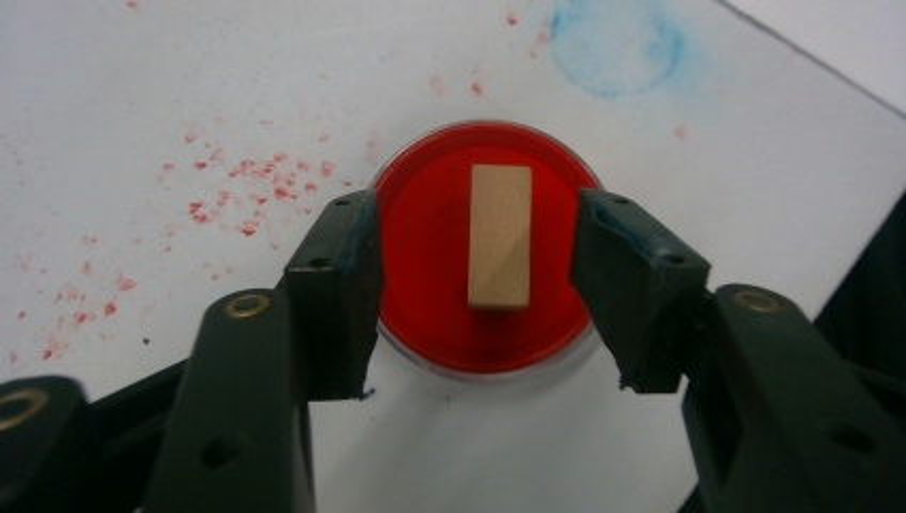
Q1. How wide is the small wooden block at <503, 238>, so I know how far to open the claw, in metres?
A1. about 0.014 m

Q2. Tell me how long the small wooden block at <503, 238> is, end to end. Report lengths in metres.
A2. about 0.035 m

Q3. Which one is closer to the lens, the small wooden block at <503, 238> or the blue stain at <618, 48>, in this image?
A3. the small wooden block

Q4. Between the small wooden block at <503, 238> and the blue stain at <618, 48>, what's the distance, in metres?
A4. about 0.098 m

